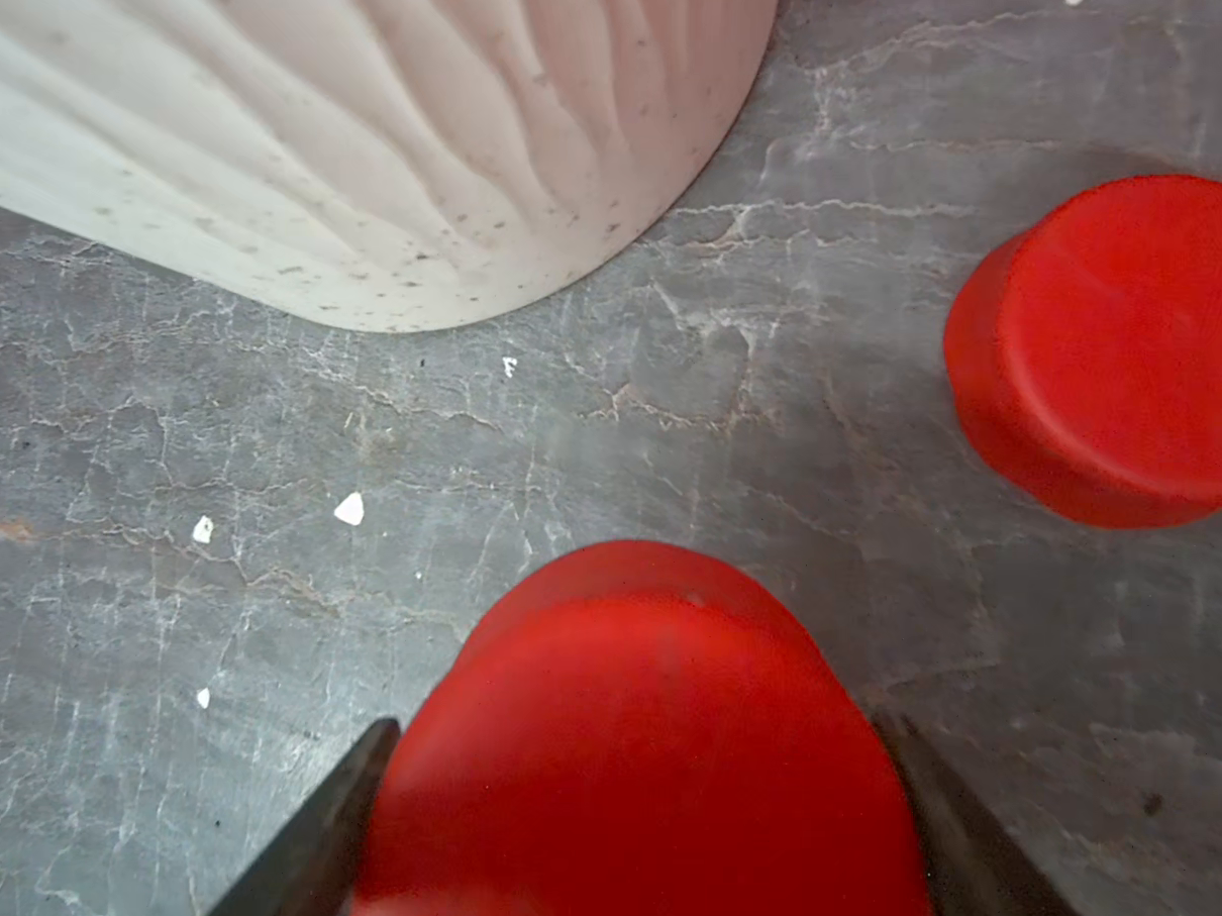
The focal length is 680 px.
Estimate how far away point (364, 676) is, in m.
0.184
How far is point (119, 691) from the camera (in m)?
0.198
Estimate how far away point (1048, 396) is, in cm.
13.7
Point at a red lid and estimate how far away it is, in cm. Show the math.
Location: (643, 812)
Opposite edges: (389, 769), (893, 769)
Span in the image = 893 − 389 = 504 px
Physical span ≈ 5.8 cm
Distance = focal length × physical span ÷ span in the image = 680 × 5.8 ÷ 504 = 7.8 cm
